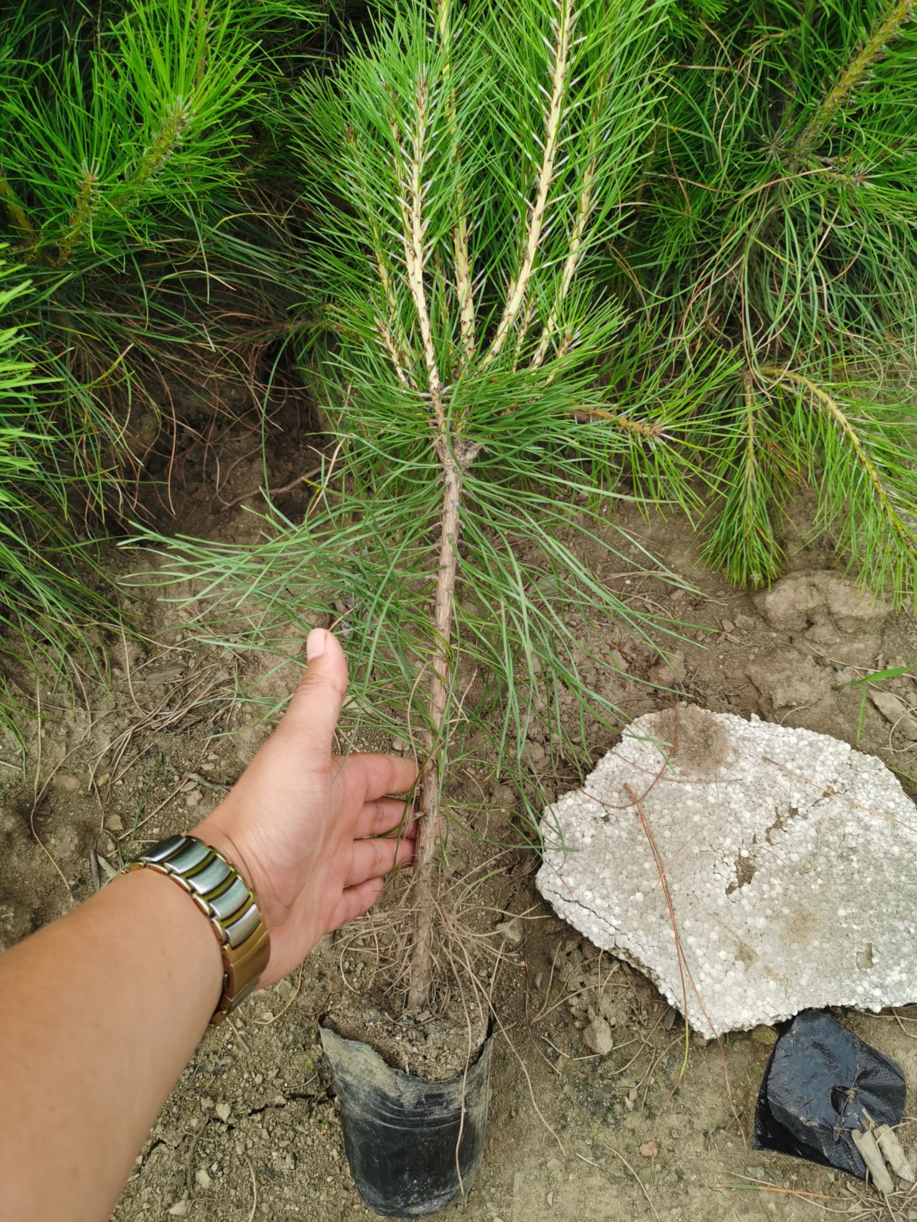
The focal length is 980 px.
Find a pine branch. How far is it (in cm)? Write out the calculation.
Location: (417, 237)
Opposite edges: (421, 69), (439, 435)
Size in the image = sqrt((439 - 421)^2 + (435 - 69)^2) = 366 px
Actual size ≈ 16.3 cm
Distance from the camera = focal length * actual size / size in the image = 980 * 16.3 / 366 = 43.6 cm
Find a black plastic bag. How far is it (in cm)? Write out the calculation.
Location: (407, 1127)
Opposite edges: (327, 1027), (459, 1193)
Size in the image = sqrt((459 - 327)^2 + (1193 - 1027)^2) = 212 px
Actual size ≈ 12.4 cm
Distance from the camera = focal length * actual size / size in the image = 980 * 12.4 / 212 = 57.3 cm
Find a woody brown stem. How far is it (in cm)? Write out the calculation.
Location: (437, 727)
Opposite edges: (417, 1006), (447, 444)
Size in the image = sqrt((447 - 417)^2 + (1006 - 444)^2) = 563 px
Actual size ≈ 29.9 cm
Distance from the camera = focal length * actual size / size in the image = 980 * 29.9 / 563 = 52.0 cm
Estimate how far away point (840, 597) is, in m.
0.692
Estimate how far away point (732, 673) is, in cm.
70.6
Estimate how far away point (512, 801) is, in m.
0.684
